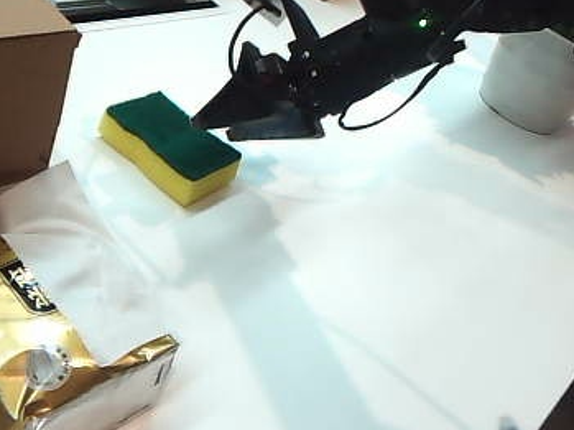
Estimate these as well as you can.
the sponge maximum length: 4 inches.
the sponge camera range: 24 inches.
